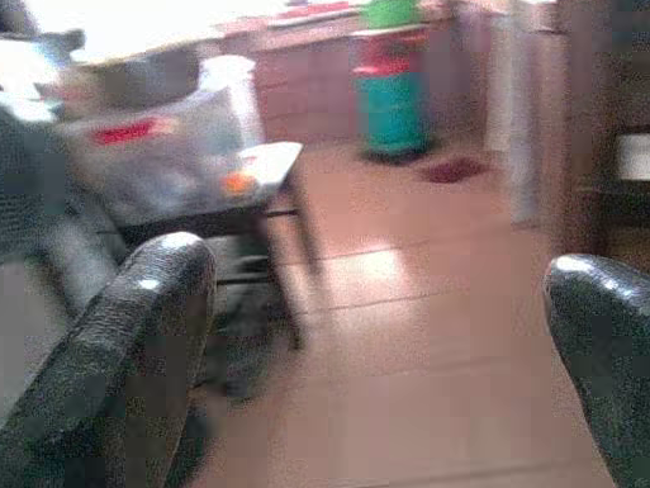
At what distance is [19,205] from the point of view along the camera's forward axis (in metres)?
0.843

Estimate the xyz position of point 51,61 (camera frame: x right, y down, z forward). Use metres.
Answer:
(-0.607, -0.406, 1.175)

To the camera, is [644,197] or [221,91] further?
[221,91]

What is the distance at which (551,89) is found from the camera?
3.973ft

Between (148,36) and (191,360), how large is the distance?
1.058 meters

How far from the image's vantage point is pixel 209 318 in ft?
0.323

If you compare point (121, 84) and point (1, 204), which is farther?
point (121, 84)

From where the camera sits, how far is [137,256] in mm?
92

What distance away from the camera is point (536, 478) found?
0.879 m

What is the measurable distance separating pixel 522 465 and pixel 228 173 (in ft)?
2.737

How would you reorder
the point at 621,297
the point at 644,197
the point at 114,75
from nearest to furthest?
1. the point at 621,297
2. the point at 644,197
3. the point at 114,75

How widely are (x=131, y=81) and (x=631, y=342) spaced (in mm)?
1088

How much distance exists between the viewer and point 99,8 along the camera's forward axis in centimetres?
131.8

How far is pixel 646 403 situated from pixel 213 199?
42.65 inches

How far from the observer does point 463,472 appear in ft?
3.024

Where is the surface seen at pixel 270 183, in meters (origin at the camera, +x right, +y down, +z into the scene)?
(-0.124, -0.140, 1.199)

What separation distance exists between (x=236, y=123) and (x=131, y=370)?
1.246 metres

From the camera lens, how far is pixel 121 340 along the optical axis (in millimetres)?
68

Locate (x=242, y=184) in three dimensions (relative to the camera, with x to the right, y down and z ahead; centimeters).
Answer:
(-18.6, -13.6, 119.1)

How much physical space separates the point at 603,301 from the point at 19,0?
1.411 metres

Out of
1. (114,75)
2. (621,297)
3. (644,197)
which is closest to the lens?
(621,297)

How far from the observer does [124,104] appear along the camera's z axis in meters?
1.060
